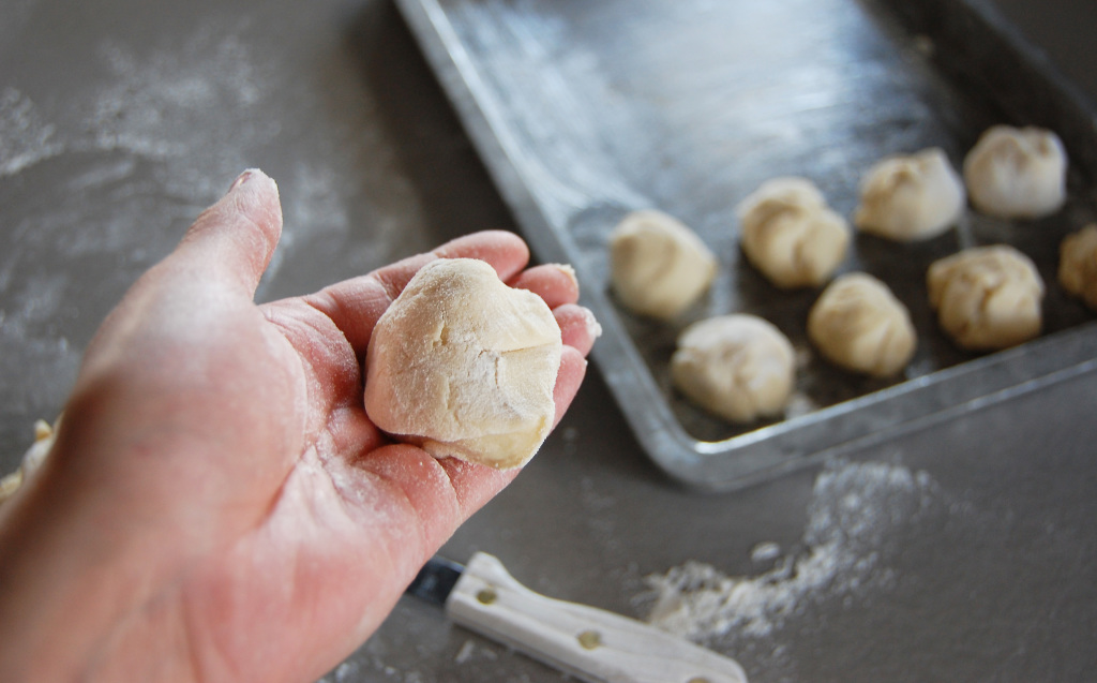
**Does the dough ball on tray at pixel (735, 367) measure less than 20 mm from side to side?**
No

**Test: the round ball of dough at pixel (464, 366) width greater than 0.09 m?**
No

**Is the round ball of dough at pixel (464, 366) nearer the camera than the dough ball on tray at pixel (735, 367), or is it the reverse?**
Closer: the round ball of dough

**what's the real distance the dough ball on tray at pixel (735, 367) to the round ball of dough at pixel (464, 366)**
Looks like 13.4 cm.

